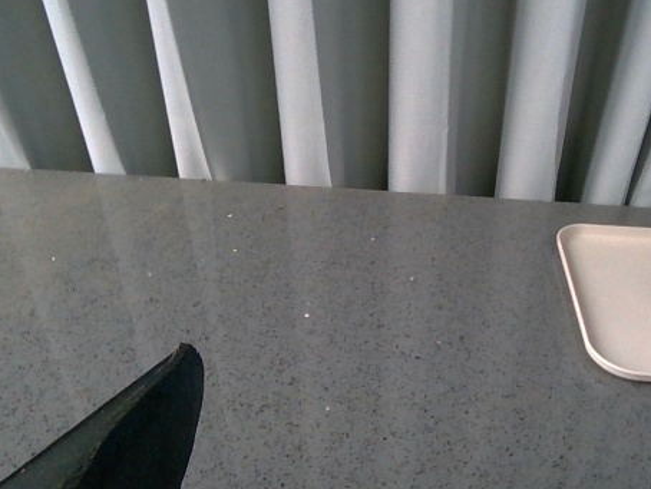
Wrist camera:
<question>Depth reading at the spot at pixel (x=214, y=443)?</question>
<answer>379 mm</answer>
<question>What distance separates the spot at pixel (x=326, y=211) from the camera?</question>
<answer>665 mm</answer>
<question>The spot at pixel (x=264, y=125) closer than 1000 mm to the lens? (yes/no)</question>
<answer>yes</answer>
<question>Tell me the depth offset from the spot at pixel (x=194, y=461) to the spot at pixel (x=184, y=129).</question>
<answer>318 mm</answer>
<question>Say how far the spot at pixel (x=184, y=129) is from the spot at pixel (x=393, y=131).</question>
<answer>245 mm</answer>
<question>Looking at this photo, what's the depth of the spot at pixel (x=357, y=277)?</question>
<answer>540 mm</answer>
